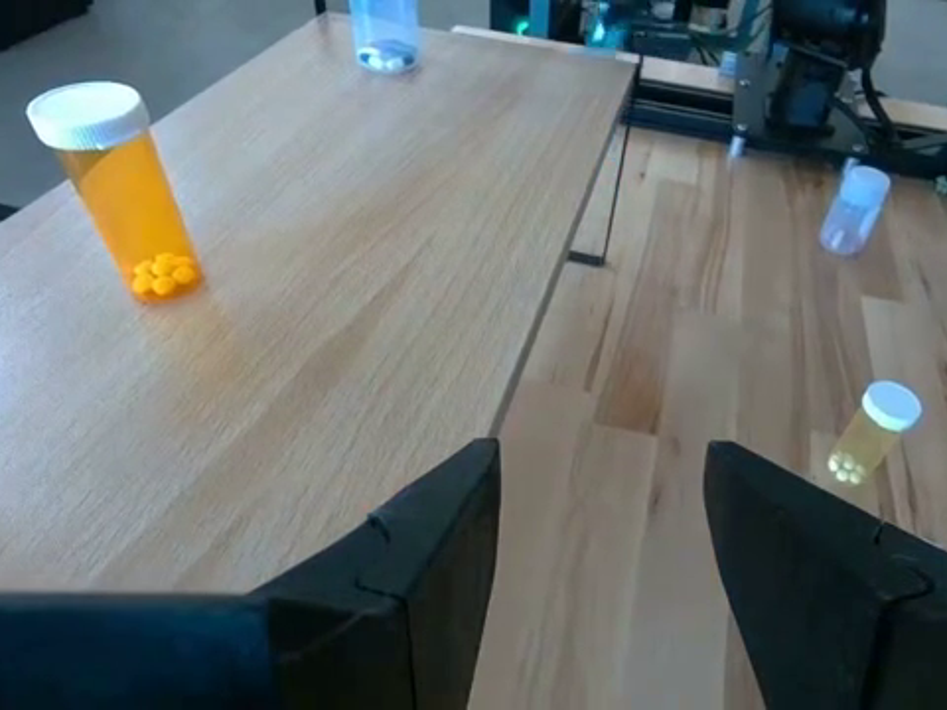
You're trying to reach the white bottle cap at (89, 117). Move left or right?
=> Confirmed: left.
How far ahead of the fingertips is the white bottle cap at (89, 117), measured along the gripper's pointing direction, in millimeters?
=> Roughly 80 mm.
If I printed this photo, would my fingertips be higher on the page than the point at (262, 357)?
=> No.
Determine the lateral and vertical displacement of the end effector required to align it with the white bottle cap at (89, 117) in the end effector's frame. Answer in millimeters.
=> The gripper should go 133 mm to the left and 59 mm up.
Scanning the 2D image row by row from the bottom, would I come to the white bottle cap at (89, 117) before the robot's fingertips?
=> No.
